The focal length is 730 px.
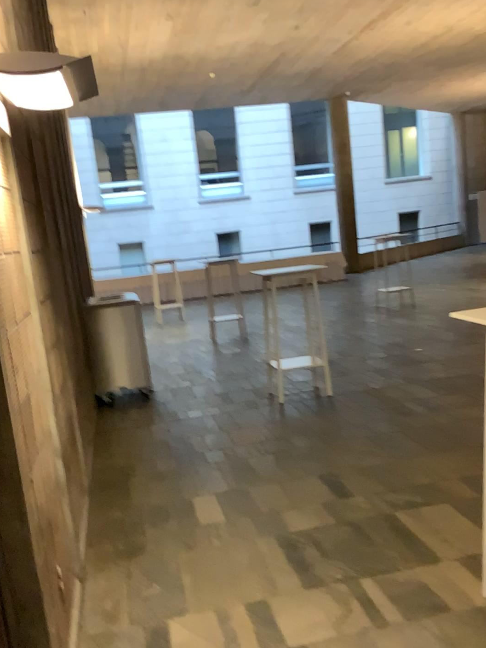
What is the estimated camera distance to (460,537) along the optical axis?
3426mm

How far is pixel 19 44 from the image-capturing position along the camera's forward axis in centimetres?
379

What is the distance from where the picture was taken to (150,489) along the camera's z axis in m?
4.61

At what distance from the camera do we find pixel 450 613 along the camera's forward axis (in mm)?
2807

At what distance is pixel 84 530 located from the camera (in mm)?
3955

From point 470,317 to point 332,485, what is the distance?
195 centimetres

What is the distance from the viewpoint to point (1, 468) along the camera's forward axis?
6.78 ft

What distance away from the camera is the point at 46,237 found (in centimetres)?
441

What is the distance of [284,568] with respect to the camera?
3.36 meters

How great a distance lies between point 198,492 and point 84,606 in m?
1.39

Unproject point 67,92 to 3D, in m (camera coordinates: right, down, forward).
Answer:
(-0.62, -0.82, 2.66)

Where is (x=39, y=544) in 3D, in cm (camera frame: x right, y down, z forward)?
(-67, 72, 239)

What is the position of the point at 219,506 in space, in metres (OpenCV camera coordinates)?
(-0.14, 1.06, 4.22)

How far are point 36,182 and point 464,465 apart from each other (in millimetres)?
2995

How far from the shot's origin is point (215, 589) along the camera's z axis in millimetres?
3239
